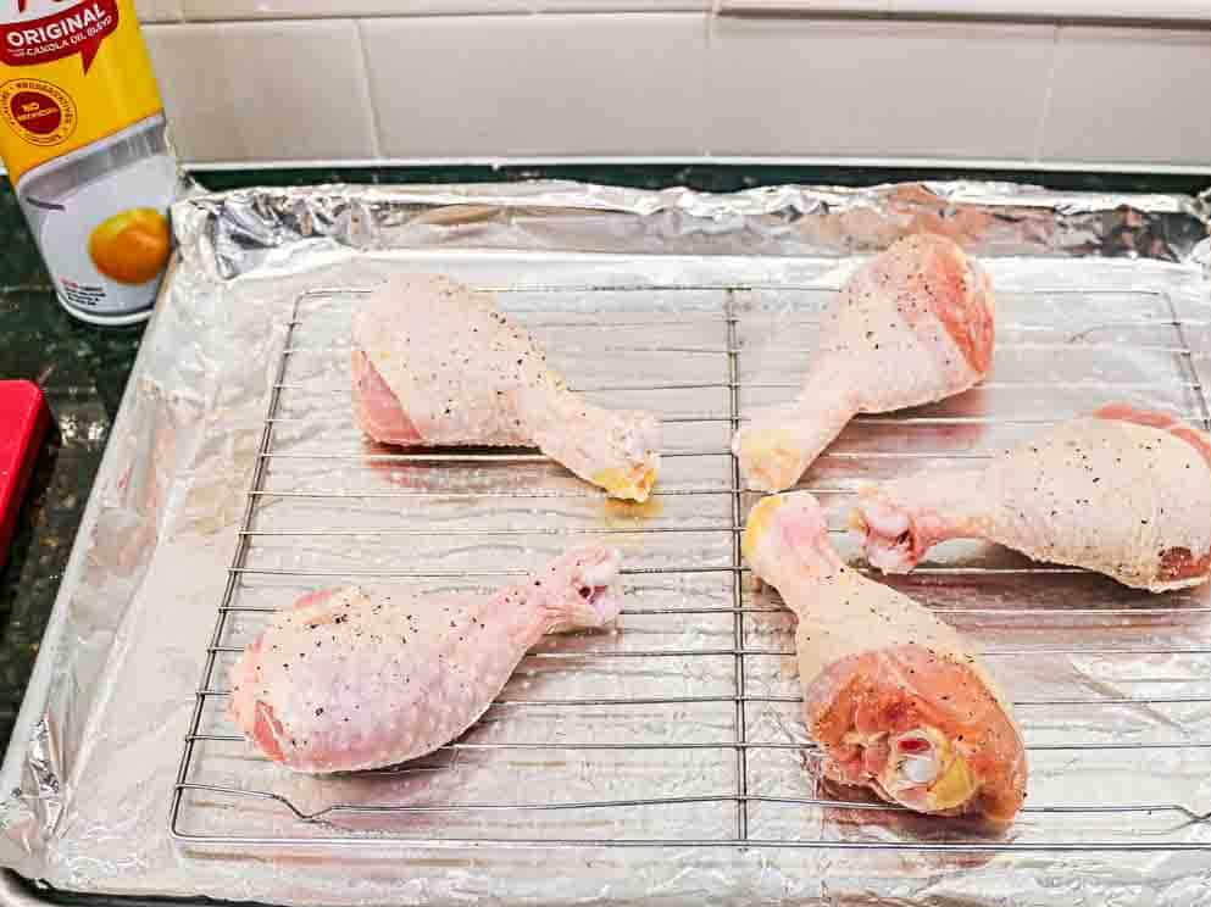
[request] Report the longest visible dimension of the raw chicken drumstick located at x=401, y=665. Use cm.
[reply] Estimated 13.5 cm.
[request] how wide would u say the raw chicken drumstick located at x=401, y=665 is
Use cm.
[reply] The raw chicken drumstick located at x=401, y=665: about 5.5 cm.
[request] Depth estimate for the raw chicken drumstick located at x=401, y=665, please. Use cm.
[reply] Roughly 68.1 cm.
